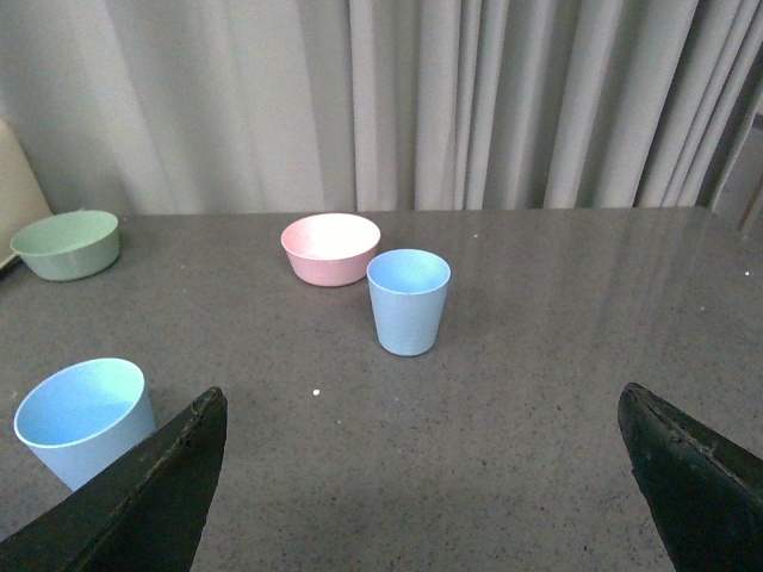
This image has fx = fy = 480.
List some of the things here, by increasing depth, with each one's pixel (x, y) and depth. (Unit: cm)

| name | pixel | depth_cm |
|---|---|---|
| light blue cup | [85, 416] | 33.9 |
| light blue cup | [408, 287] | 47.3 |
| pink bowl | [327, 249] | 61.9 |
| green bowl | [76, 244] | 62.7 |
| gray curtain | [118, 106] | 63.1 |

